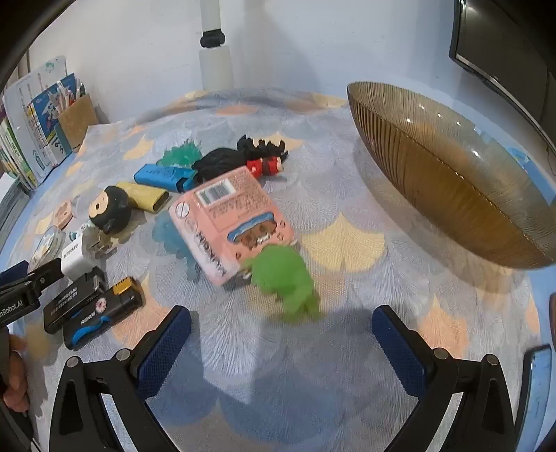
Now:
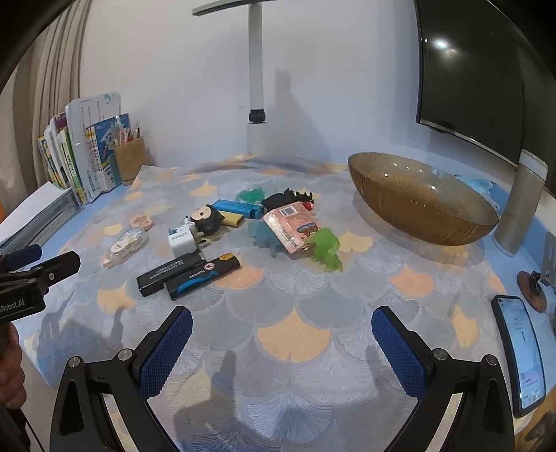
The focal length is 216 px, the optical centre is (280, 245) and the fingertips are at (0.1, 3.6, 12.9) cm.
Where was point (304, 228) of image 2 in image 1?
[245, 231]
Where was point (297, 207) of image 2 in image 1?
[238, 180]
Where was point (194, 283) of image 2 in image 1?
[86, 334]
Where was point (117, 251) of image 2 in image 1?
[33, 268]
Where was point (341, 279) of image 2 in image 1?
[312, 340]
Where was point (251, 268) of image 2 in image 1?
[158, 305]
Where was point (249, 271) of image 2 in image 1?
[155, 311]
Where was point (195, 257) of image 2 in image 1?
[89, 284]
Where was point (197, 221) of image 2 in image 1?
[93, 219]
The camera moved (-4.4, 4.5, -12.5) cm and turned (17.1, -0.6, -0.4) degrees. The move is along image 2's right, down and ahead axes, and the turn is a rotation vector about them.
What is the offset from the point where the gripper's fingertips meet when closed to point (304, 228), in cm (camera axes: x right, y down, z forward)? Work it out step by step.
In image 1: (245, 231)
Lens distortion: small
Corrected for the turn = (245, 231) rotated by (-17.1, 0.6, 0.4) degrees = (246, 296)
Parallax in y = 296 - 228 = 68 px
Pixels from centre = 296 - 245 = 51 px
Depth = (focal length × move down - pixels from centre × move ahead) / parallax = (216 × 4.5 - 51 × (-12.5)) / 68 = (972 - (-637.5)) / 68 = 1609.5 / 68 = 23.7 cm
Right of the camera = (x - centre x) × depth / focal length = (304 - 280) × 23.7 / 216 = 2.6 cm
Down from the camera = (y - centre y) × depth / focal length = (228 - 245) × 23.7 / 216 = -1.9 cm
Offset = (right, down, depth) - fingertips = (2.6, -1.9, 23.7) - (0.1, 3.6, 12.9) = (2.5, -5.5, 10.8) cm
Between the fingers? no
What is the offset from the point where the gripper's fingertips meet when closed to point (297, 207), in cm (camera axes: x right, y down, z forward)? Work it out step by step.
In image 1: (238, 180)
Lens distortion: small
Corrected for the turn = (238, 180) rotated by (-17.1, 0.6, 0.4) degrees = (242, 246)
Parallax in x = 242 - 297 = -55 px
Pixels from centre = 242 - 280 = -38 px
Depth = (focal length × move right - pixels from centre × move ahead) / parallax = (216 × (-4.4) - (-38) × (-12.5)) / (-55) = (-950.4 - 475) / (-55) = -1425.4 / (-55) = 25.9 cm
Right of the camera ≈ 2.1 cm
Down from the camera ≈ -4.7 cm
Offset = (right, down, depth) - fingertips = (2.1, -4.7, 25.9) - (0.1, 3.6, 12.9) = (2.0, -8.3, 13.0) cm
Between the fingers? no
